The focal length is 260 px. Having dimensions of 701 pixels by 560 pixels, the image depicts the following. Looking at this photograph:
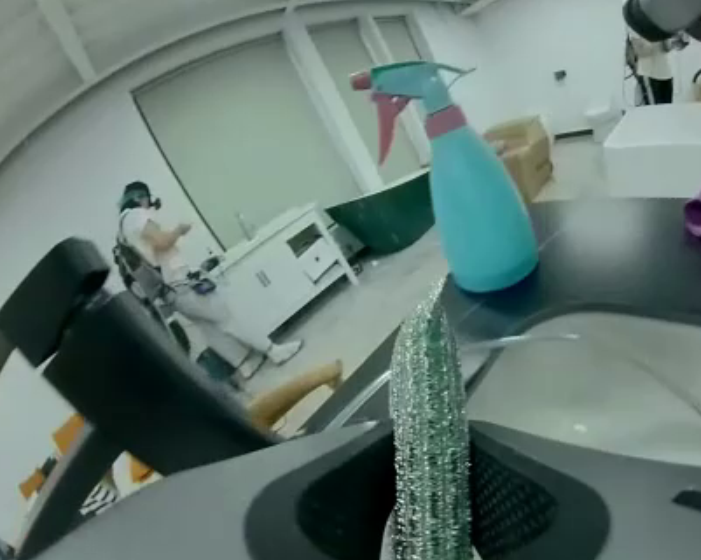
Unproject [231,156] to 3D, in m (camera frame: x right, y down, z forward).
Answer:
(-1.107, -1.101, 2.329)

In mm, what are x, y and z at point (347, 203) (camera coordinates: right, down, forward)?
(-40, -610, 2140)

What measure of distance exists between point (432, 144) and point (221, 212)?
2.53 metres

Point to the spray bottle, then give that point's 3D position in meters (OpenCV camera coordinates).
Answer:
[481,216], at (0.093, -0.048, 0.174)

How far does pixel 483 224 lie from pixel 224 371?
2.31 meters

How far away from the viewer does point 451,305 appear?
0.693ft

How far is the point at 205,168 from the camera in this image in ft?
7.36

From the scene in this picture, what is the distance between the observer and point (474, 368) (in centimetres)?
15.3

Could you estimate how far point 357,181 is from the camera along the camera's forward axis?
9.463ft

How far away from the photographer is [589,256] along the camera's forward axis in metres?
0.16

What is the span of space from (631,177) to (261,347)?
236.4cm

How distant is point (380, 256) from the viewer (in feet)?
8.38

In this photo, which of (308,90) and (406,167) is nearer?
(308,90)

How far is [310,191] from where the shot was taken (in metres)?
2.70

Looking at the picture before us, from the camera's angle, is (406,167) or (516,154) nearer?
(516,154)

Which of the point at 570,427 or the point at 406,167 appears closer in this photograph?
the point at 570,427

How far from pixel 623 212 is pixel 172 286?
1955mm

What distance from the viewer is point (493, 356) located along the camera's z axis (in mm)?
152
